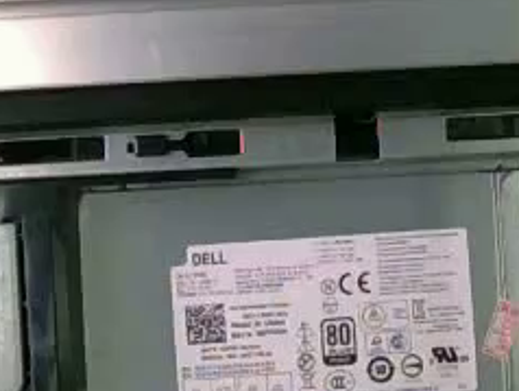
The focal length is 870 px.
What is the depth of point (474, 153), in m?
0.218
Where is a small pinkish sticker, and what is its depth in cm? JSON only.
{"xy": [507, 324], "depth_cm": 22.5}
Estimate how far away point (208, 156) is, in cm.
21.5
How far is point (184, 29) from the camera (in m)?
0.382
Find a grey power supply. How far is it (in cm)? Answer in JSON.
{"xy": [317, 320], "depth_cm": 22.4}
